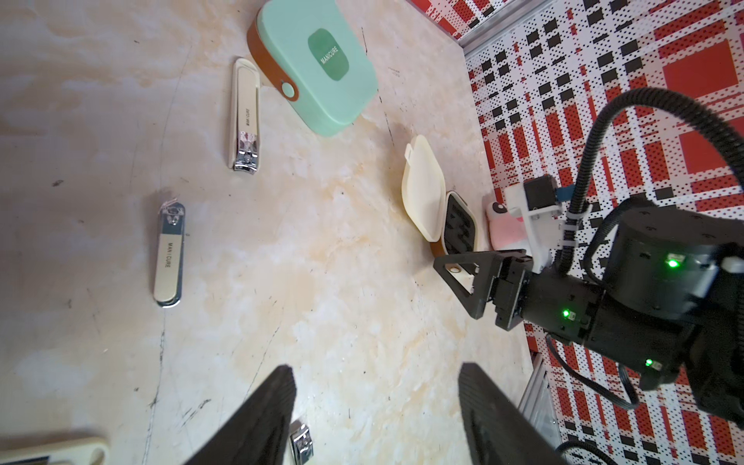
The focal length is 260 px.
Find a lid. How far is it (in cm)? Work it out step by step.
Pixel: (424, 189)
Edge pixels: (422, 135), (425, 237)
Apparent span = sqrt((425 - 422)**2 + (237 - 135)**2) = 102 px
Real span ~ 11.7 cm
Depth = focal length * real span / apparent span = 260 * 11.7 / 102 = 29.8 cm
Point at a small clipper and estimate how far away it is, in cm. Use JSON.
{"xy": [171, 220], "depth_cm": 15.1}
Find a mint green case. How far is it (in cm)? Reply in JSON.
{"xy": [311, 42], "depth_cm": 22.9}
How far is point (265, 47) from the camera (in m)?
0.205
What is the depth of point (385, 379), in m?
0.262
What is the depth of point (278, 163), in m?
0.216
